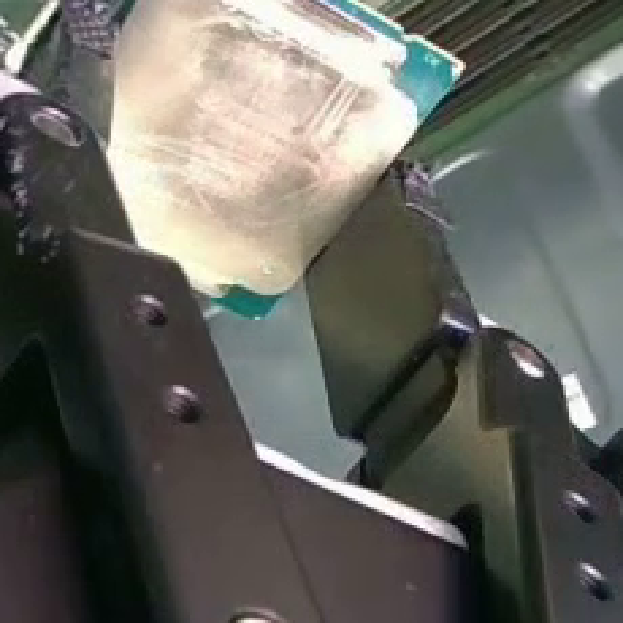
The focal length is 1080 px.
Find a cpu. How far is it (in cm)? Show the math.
Pixel: (264, 142)
Edges: (117, 5), (362, 201)
Span in the image = sqrt((362 - 117)^2 + (201 - 5)^2) = 314 px
True span: about 4.5 cm
Depth = focal length * true span / span in the image = 1080 * 4.5 / 314 = 15.5 cm
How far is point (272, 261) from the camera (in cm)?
15.8
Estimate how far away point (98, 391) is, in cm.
7.6
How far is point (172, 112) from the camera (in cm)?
14.4
